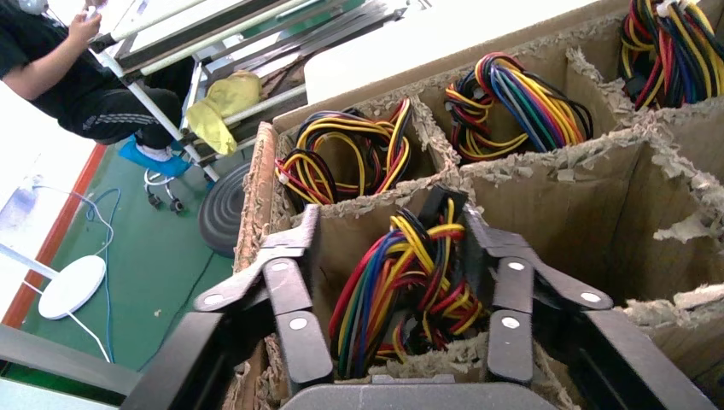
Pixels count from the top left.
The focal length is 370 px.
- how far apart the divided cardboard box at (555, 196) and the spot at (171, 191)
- 91.4in
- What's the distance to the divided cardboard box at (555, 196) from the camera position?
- 7.7in
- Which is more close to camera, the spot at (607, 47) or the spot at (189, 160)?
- The spot at (607, 47)
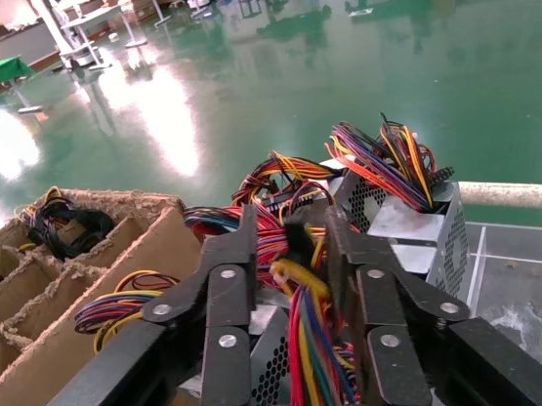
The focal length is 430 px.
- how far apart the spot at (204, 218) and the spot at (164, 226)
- 3.4in
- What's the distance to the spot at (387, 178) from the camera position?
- 15.0in
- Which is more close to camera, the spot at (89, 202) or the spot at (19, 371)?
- The spot at (19, 371)
